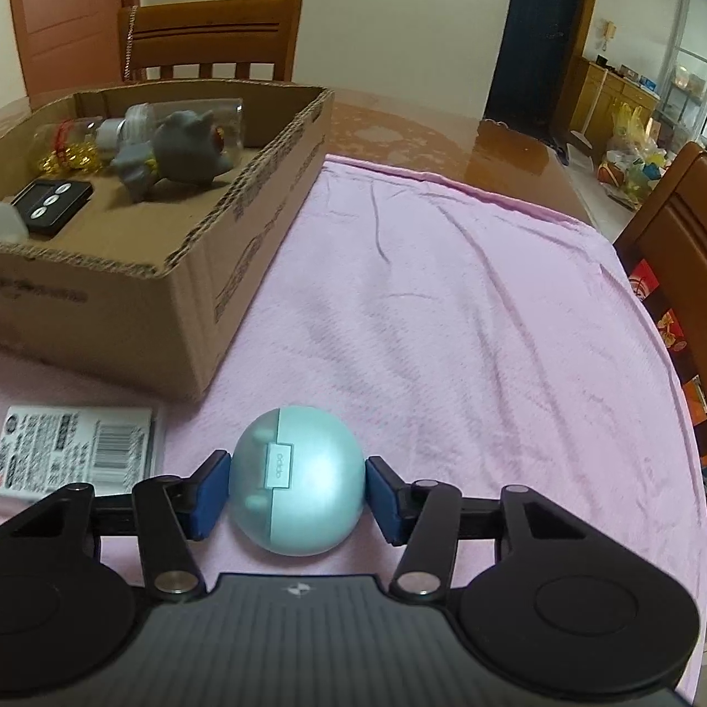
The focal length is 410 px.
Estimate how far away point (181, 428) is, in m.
0.17
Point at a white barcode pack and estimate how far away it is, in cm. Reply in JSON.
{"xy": [74, 446], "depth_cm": 15.3}
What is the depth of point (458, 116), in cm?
45.4
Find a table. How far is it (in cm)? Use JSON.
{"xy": [442, 141], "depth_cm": 38.3}
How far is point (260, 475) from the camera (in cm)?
12.0
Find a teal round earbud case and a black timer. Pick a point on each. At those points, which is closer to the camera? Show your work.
Teal round earbud case: pixel (298, 480), depth ≈ 11.8 cm
Black timer: pixel (50, 204), depth ≈ 22.9 cm
Depths: 11.8 < 22.9
Closer to the camera: teal round earbud case
